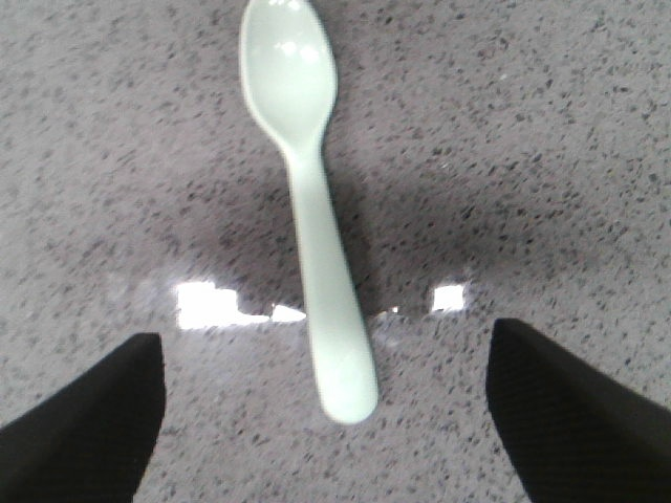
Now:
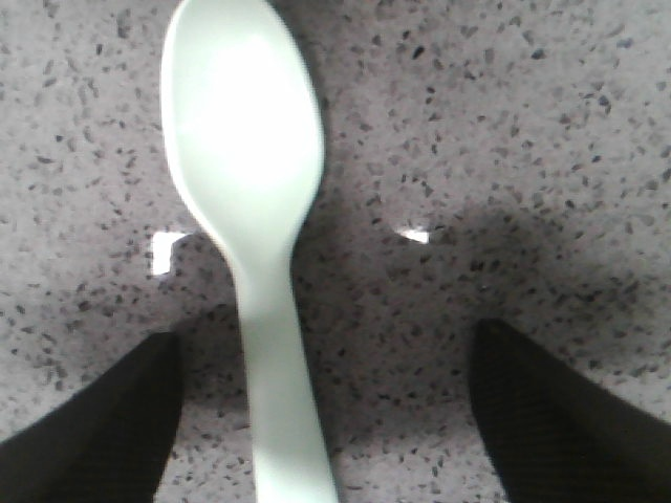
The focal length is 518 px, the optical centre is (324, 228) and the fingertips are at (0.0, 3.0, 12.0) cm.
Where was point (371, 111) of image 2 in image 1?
[363, 58]
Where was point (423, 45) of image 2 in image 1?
[391, 16]
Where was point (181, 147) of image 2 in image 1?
[251, 66]
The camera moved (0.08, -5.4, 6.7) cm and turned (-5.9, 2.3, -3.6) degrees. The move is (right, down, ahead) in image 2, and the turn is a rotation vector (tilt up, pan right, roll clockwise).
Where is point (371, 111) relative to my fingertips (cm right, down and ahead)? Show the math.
Match in image 1: (363, 58)
Lens distortion: small
Without the rotation = (363, 58) rotated by (5.9, -2.3, 3.6) degrees = (356, -1)
Parallax in y = -1 - 111 = -112 px
Pixels from centre = -1 - 228 = -229 px
Depth = (focal length * move down - pixels from centre * move ahead) / parallax = (518 * (-5.4) - (-229) * 6.7) / (-112) = (-2797.2 - (-1534.3)) / (-112) = -1262.9 / (-112) = 11.3 cm
Right of the camera = (x - centre x) * depth / focal length = (371 - 324) * 11.3 / 518 = 1.0 cm
Down from the camera = (y - centre y) * depth / focal length = (111 - 228) * 11.3 / 518 = -2.6 cm
Offset = (right, down, depth) - fingertips = (1.0, -2.6, 11.3) - (0.0, 3.0, 12.0) = (1.0, -5.6, -0.7) cm
Between the fingers? no
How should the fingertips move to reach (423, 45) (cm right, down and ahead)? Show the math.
Match in image 1: (391, 16)
Lens distortion: small
Without the rotation = (391, 16) rotated by (5.9, -2.3, 3.6) degrees = (388, -44)
Parallax in y = -44 - 45 = -89 px
Pixels from centre = -44 - 228 = -272 px
Depth = (focal length * move down - pixels from centre * move ahead) / parallax = (518 * (-5.4) - (-272) * 6.7) / (-89) = (-2797.2 - (-1822.4)) / (-89) = -974.8 / (-89) = 11.0 cm
Right of the camera = (x - centre x) * depth / focal length = (423 - 324) * 11.0 / 518 = 2.1 cm
Down from the camera = (y - centre y) * depth / focal length = (45 - 228) * 11.0 / 518 = -3.9 cm
Offset = (right, down, depth) - fingertips = (2.1, -3.9, 11.0) - (0.0, 3.0, 12.0) = (2.1, -6.9, -1.0) cm
Between the fingers? no
